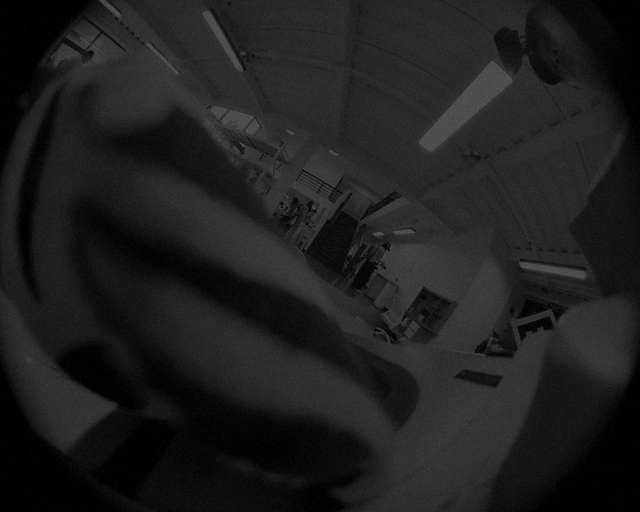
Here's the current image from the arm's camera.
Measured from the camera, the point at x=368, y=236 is 6.71 m away.
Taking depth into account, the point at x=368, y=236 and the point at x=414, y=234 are 2.48 m apart.
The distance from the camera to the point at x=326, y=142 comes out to 2.59 m.
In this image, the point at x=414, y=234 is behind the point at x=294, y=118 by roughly 1.88 m.
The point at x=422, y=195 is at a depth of 2.45 m.
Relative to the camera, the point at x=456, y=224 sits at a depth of 2.51 m.
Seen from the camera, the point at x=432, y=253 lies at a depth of 3.18 m.
